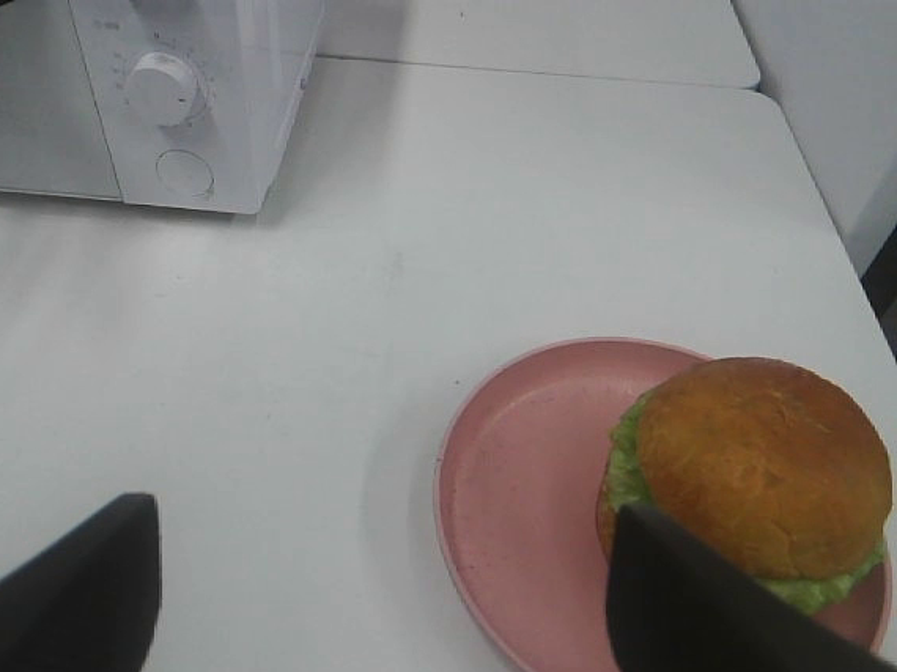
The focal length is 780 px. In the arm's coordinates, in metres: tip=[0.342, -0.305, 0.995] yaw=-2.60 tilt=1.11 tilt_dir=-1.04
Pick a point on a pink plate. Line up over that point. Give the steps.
Pink plate: at (524, 452)
Where the gripper would land: below the picture
Gap right in the picture ≈ 0.080 m
Gap up in the picture ≈ 0.174 m
Picture right, in the arm's axes = (cos(yaw), sin(yaw)) = (cos(-2.60), sin(-2.60)) = (-0.857, -0.516)
Picture up, in the arm's axes = (-sin(yaw), cos(yaw)) = (0.516, -0.857)
Move = gap right × picture right + gap up × picture up = 0.080 × (-0.857, -0.516) + 0.174 × (0.516, -0.857) = (0.021, -0.190) m
Goal = tip + move = (0.342, -0.305) + (0.021, -0.190) = (0.363, -0.495) m
Distance to move = √(0.021² + (-0.190)²) = 0.191 m
Lined up to begin with (within 0.02 m)? 0.191 ≥ 0.02, so no
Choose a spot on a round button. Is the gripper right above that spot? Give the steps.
Round button: at (164, 87)
Where the gripper would land: below the picture
Gap right in the picture ≈ -0.115 m
Gap up in the picture ≈ 0.337 m
Picture right, in the arm's axes = (cos(yaw), sin(yaw)) = (cos(-2.60), sin(-2.60)) = (-0.857, -0.516)
Picture up, in the arm's axes = (-sin(yaw), cos(yaw)) = (0.516, -0.857)
Move = gap right × picture right + gap up × picture up = -0.115 × (-0.857, -0.516) + 0.337 × (0.516, -0.857) = (0.272, -0.229) m
Goal = tip + move = (0.342, -0.305) + (0.272, -0.229) = (0.614, -0.534) m
Distance to move = √(0.272² + (-0.229)²) = 0.356 m
Lined up (within 0.02 m)? 0.356 ≥ 0.02, so no
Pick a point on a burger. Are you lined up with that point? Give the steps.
Burger: at (751, 449)
Where the gripper would land: below the picture
Gap right in the picture ≈ 0.145 m
Gap up in the picture ≈ 0.117 m
Picture right, in the arm's axes = (cos(yaw), sin(yaw)) = (cos(-2.60), sin(-2.60)) = (-0.857, -0.516)
Picture up, in the arm's axes = (-sin(yaw), cos(yaw)) = (0.516, -0.857)
Move = gap right × picture right + gap up × picture up = 0.145 × (-0.857, -0.516) + 0.117 × (0.516, -0.857) = (-0.064, -0.175) m
Goal = tip + move = (0.342, -0.305) + (-0.064, -0.175) = (0.278, -0.480) m
Distance to move = √((-0.064)² + (-0.175)²) = 0.186 m
Lined up (within 0.02 m)? 0.186 ≥ 0.02, so no
